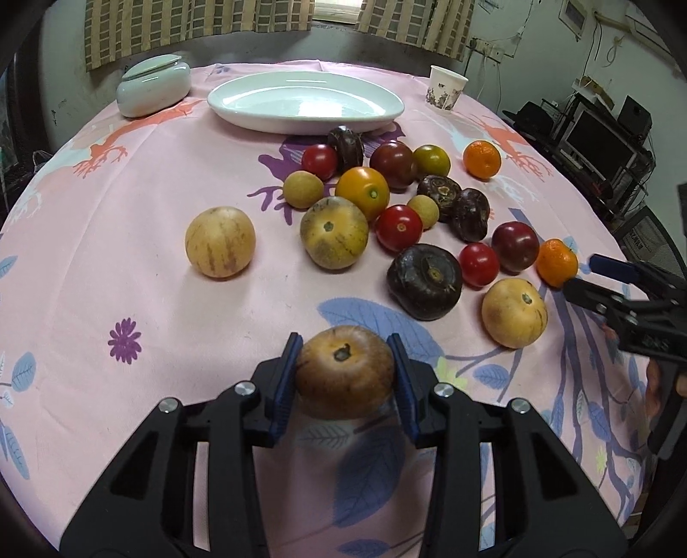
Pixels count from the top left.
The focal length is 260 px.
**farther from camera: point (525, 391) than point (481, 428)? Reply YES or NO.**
YES

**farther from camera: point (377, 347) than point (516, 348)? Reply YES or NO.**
NO

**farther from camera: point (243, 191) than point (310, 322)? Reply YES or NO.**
YES

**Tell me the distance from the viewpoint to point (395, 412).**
11.0 centimetres

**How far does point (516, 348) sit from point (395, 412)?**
9.6 centimetres

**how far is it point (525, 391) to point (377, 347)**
11.2 centimetres

